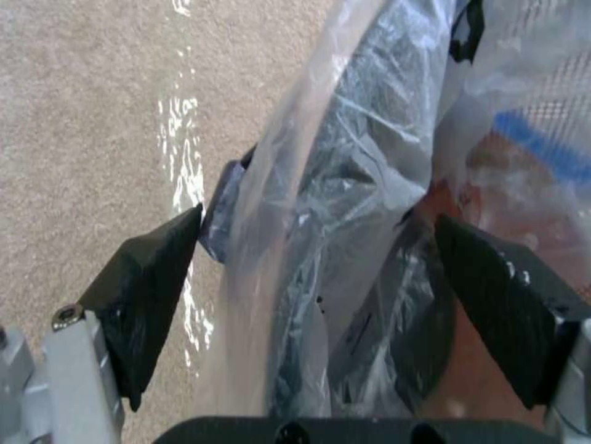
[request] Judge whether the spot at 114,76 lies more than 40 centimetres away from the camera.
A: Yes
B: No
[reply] B
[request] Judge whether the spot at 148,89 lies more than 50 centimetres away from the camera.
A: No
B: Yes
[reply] A
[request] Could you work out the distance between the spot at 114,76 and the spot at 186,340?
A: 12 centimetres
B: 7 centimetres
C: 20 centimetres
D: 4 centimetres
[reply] C
